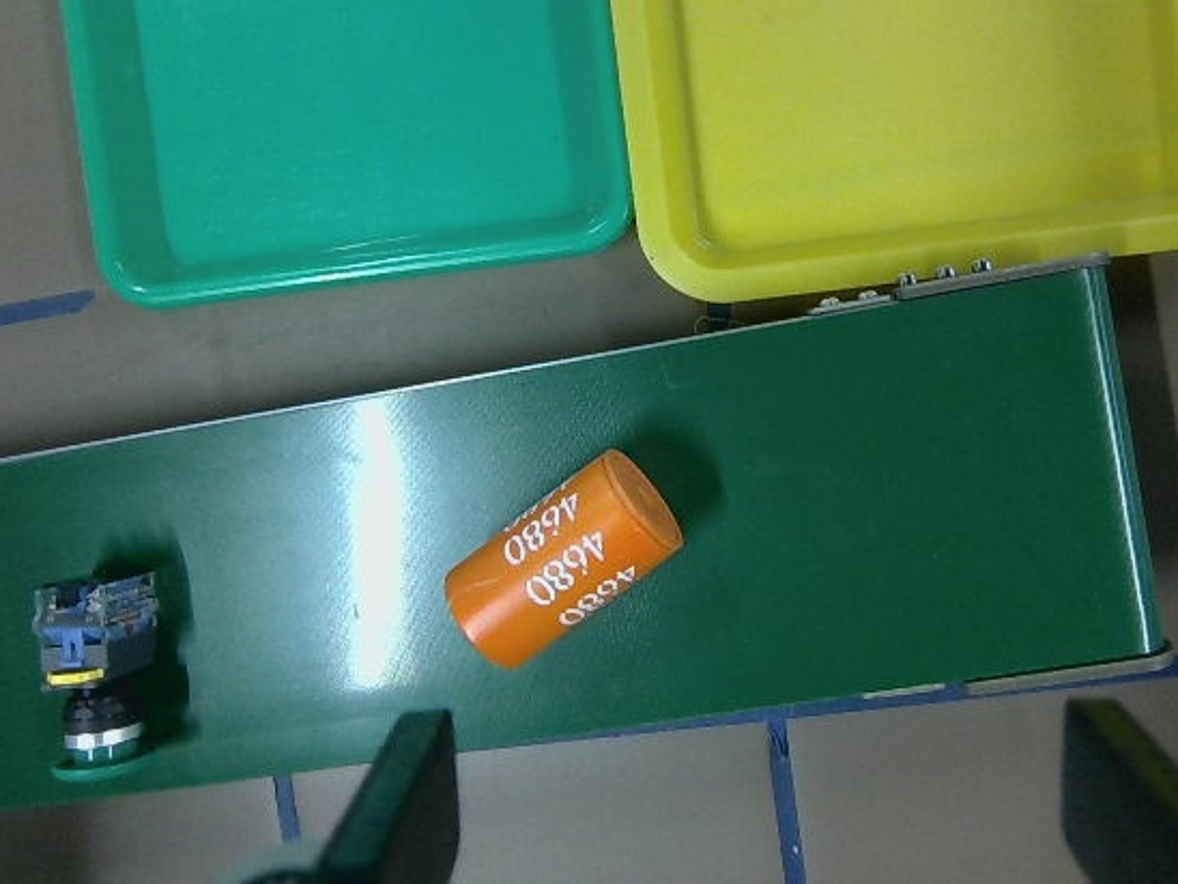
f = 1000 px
Grasp planning: width of the plain orange cylinder?
Options: 4 cm | 3 cm
Answer: 4 cm
Estimate how far from the lens the plain orange cylinder is.
Options: 72 cm | 36 cm
Answer: 36 cm
What's the biggest dimension of the plain orange cylinder?
Options: 5 cm | 9 cm | 17 cm
Answer: 9 cm
